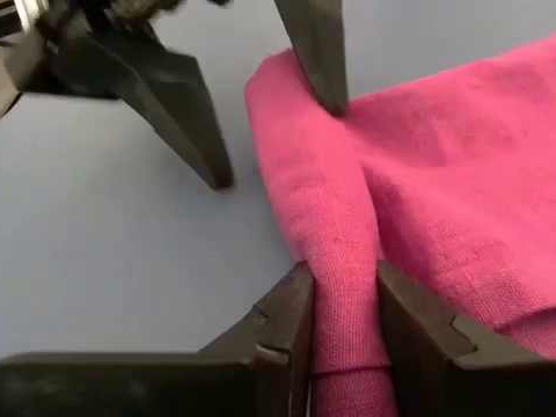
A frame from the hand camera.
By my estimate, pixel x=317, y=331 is 8.6 cm from the camera.
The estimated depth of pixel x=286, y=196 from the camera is 10.8 cm.
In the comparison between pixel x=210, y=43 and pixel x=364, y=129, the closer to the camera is pixel x=364, y=129.
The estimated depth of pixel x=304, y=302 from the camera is 7.6 cm.
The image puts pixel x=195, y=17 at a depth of 25.0 cm.
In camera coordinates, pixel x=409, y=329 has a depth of 7.3 cm.
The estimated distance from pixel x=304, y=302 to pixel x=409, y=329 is 2.2 cm.
